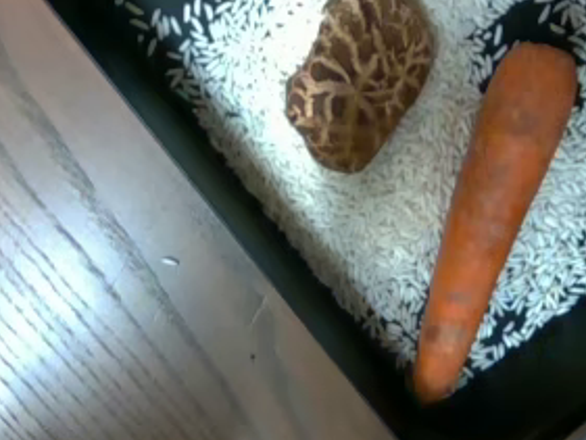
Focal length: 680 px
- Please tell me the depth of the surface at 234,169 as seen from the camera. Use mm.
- 255 millimeters
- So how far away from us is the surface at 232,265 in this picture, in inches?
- 10.3 inches
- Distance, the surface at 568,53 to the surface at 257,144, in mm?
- 118 millimeters
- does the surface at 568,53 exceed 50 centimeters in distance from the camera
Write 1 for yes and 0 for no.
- 0
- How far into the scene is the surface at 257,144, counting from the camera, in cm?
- 25.3 centimeters
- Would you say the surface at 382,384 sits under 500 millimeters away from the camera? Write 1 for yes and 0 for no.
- 1
